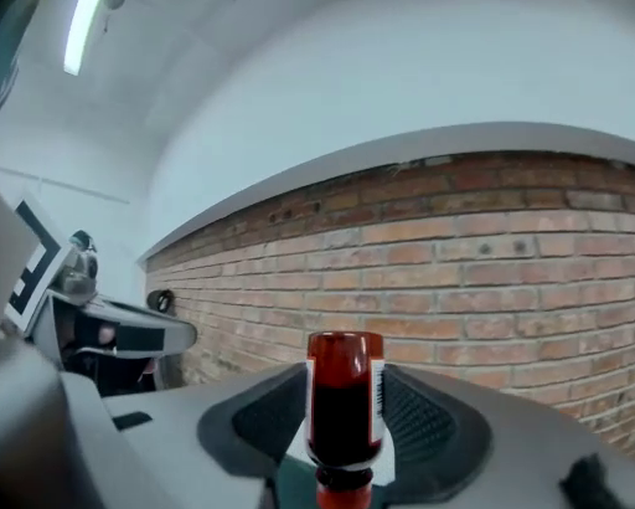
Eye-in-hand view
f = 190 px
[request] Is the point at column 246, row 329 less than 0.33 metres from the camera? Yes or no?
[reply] no
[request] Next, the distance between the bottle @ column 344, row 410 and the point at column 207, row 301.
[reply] approx. 0.985 metres
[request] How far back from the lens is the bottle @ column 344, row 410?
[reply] approx. 0.086 metres
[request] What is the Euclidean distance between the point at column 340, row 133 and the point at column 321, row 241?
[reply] approx. 0.293 metres
